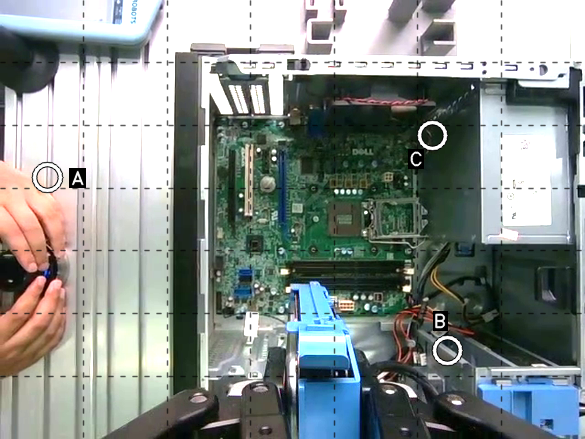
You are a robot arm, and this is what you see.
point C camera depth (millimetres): 411
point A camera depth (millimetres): 455
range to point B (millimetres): 345
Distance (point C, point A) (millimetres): 474
